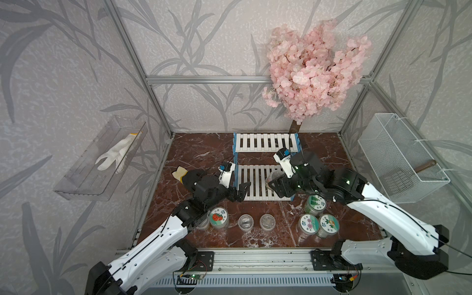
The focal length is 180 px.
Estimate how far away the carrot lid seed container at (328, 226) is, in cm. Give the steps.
Actual size ~ 8.1 cm
Edges: (319, 224), (338, 229)
Size in the image = sqrt((338 - 319)**2 + (229 - 224)**2) = 20 px
Depth = focal length * actual size / size in the image = 180 * 8.1 / 20 = 72.9 cm
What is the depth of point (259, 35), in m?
0.823
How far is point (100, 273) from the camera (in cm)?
39.9
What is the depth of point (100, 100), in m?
0.698
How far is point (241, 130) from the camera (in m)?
1.244
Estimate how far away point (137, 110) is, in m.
0.929
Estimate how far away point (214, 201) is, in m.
0.611
